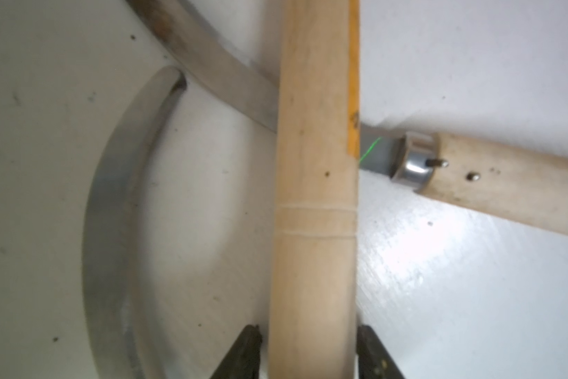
**Identify whether the blade located at <209, 56> is left or right of the gripper in the image. Return JSON.**
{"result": "left"}

**Depth of the blade located at <209, 56> from the viewer (cm)? Return JSON.**
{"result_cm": 8.1}

**From the gripper's perspective, how far above or below its aim is the blade located at <209, 56> (cm)? Return JSON. Count up as positive.**
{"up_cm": 9.5}

